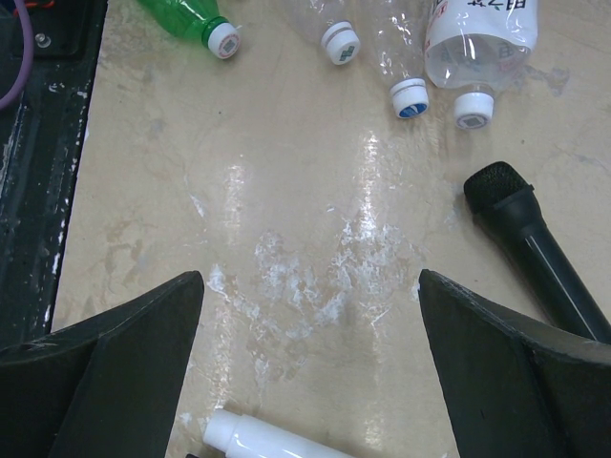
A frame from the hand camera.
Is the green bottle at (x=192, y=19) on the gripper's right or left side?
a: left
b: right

a

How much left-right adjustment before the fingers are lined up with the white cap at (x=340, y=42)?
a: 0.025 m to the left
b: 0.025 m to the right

b

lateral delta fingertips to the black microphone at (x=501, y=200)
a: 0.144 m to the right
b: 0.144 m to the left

a

